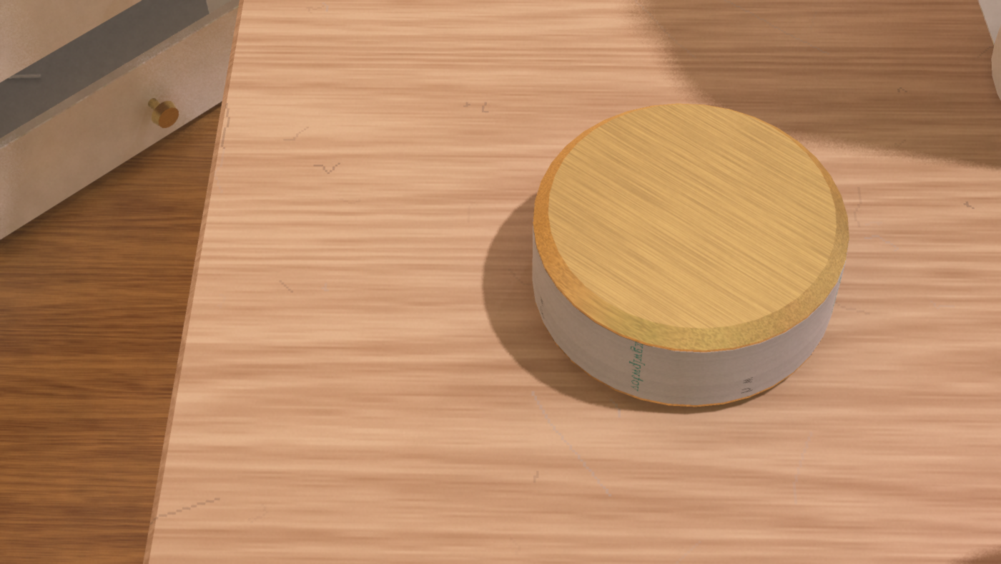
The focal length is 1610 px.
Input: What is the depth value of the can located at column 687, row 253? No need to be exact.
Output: The can located at column 687, row 253 appears at a camera distance of 42 cm.
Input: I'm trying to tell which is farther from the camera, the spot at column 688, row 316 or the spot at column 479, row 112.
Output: Comparing the spot at column 688, row 316 with the spot at column 479, row 112, the object at greater depth is the spot at column 479, row 112.
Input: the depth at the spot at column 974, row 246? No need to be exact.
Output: The image puts the spot at column 974, row 246 at a depth of 47 cm.
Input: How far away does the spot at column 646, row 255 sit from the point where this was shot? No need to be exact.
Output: The z-distance from the camera to the spot at column 646, row 255 is 42 cm.
